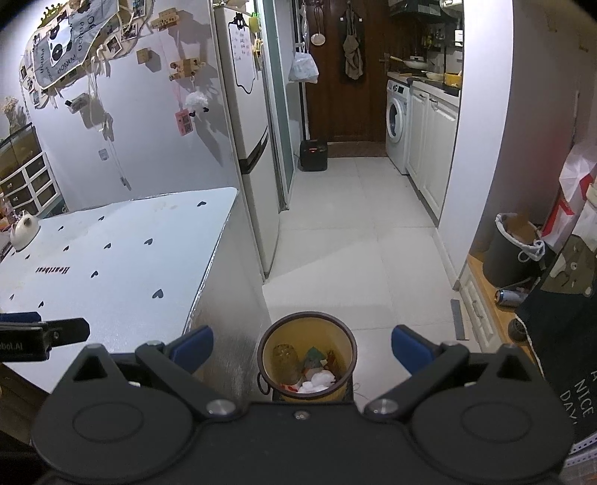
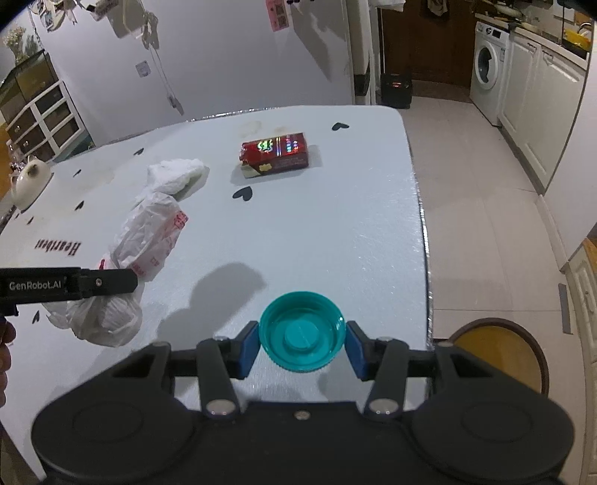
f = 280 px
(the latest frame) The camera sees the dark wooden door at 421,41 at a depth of 185.9 centimeters.
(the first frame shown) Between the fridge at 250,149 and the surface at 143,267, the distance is 75.1 centimeters.
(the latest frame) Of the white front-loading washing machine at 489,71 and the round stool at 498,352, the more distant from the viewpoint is the white front-loading washing machine.
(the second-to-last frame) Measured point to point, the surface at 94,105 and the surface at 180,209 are 79.1 centimeters apart.
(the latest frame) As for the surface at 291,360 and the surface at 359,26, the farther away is the surface at 359,26.
